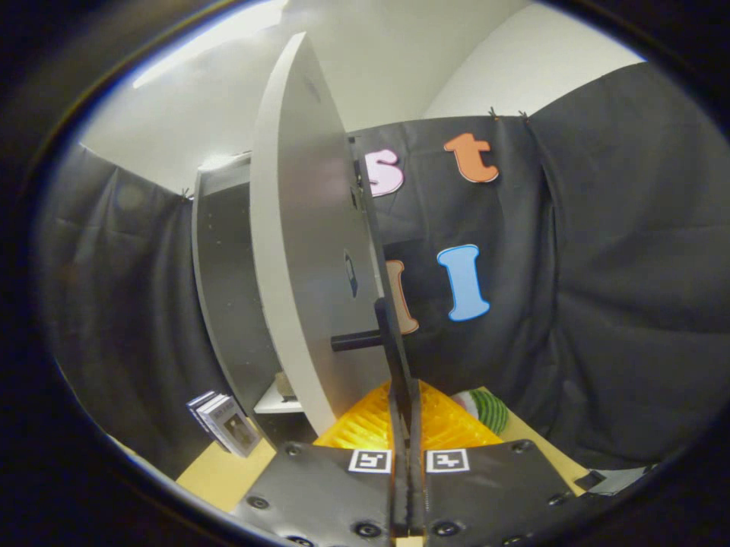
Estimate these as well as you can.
The shoe cabinet near [226, 282] is at a depth of 0.549 m.
Between the spot at pixel [557, 376] and the spot at pixel [590, 289], the one that lies farther from the camera is the spot at pixel [557, 376].
In camera coordinates, the pale shelf near [273, 405] has a depth of 0.469 m.
Between the spot at pixel [266, 363] and the spot at pixel [487, 387], the more distant from the lens is the spot at pixel [487, 387].
